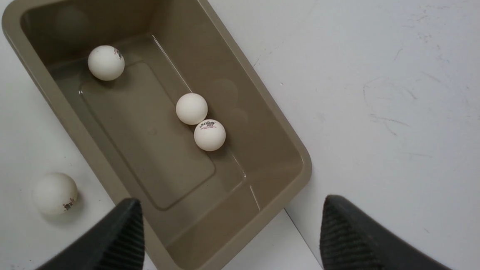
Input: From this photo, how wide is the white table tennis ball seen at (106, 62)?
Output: 40 mm.
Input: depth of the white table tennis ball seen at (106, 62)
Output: 426 mm.
